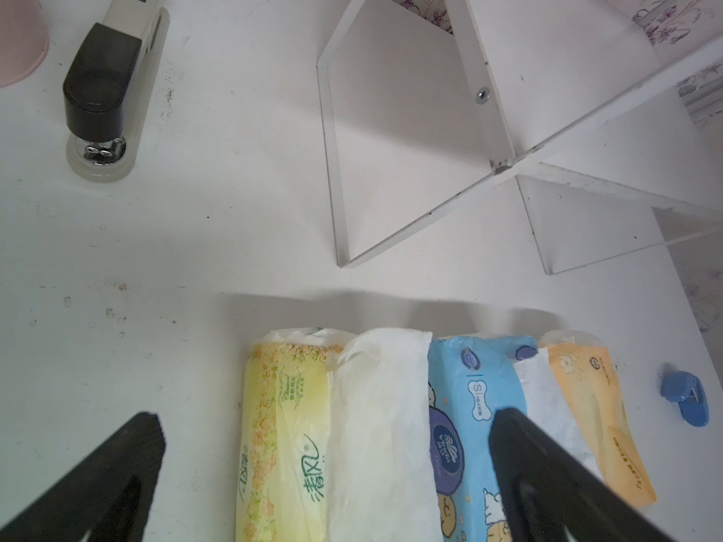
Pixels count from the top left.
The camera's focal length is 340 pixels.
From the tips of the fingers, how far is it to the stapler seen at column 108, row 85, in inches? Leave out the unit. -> 7.8
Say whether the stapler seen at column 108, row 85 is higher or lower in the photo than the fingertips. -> higher
